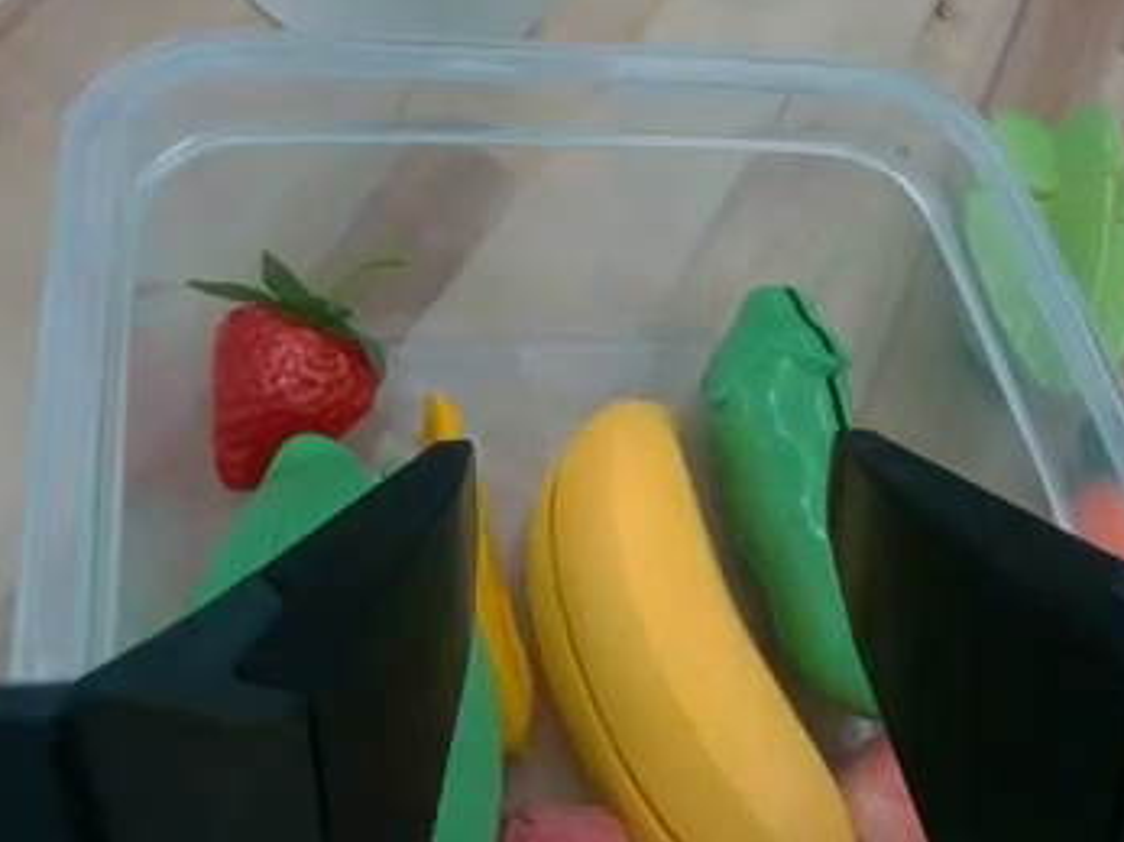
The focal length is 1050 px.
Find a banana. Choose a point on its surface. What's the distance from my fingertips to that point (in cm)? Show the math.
Where the fingertips would meet: at (648, 482), depth ≈ 11.0 cm
Banana: at (694, 746), depth ≈ 16.2 cm
Ahead = object depth - fingertip depth = 16.2 - 11.0 = 5.2 cm
Right of the fingertips ≈ 1.2 cm
Down from the fingertips ≈ 5.0 cm
Distance = √(ahead² + right² + down²) = √(5.2² + 1.2² + 5.0²) = 7.3 cm
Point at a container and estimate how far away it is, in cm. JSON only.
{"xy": [594, 186], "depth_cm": 20.9}
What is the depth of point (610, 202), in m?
0.215
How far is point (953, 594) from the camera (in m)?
0.078
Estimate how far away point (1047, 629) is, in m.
0.067
